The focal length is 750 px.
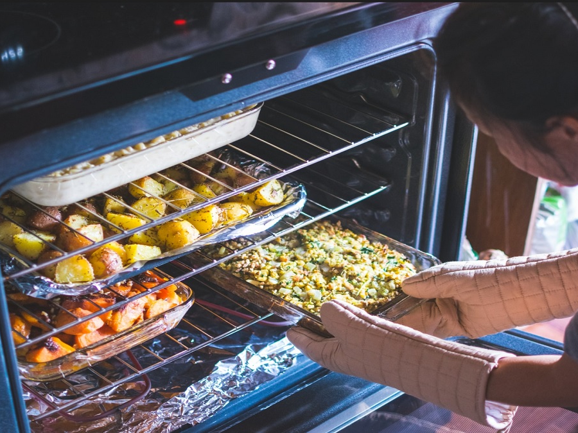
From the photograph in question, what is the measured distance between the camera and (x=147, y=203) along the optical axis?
1.36 metres

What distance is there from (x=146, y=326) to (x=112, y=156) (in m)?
0.29

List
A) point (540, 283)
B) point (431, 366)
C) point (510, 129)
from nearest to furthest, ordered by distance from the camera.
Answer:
point (510, 129) → point (431, 366) → point (540, 283)

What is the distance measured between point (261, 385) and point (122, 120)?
65 cm

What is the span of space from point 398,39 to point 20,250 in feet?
2.25

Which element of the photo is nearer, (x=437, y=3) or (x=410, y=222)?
(x=437, y=3)

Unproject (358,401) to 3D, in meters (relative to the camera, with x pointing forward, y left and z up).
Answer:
(1.36, -0.13, -0.34)

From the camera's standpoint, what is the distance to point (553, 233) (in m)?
2.37

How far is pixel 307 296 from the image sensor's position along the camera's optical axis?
4.63ft

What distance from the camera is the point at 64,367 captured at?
1.16 metres

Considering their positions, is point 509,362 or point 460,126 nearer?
point 509,362

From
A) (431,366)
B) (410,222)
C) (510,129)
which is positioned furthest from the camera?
(410,222)

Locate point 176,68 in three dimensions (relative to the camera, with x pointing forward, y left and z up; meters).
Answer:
(0.93, 0.14, 0.18)

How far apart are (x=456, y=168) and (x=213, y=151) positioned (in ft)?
1.65

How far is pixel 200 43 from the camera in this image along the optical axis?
3.19 feet

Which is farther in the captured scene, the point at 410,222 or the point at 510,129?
the point at 410,222

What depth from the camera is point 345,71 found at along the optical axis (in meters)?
1.15

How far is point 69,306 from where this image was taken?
1.26 metres

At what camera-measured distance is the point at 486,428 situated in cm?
131

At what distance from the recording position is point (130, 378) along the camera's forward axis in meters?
1.20

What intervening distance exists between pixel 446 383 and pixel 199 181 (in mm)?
633

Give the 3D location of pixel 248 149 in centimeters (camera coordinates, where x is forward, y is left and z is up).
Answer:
(163, 9, 15)

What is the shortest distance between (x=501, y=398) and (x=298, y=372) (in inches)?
18.7
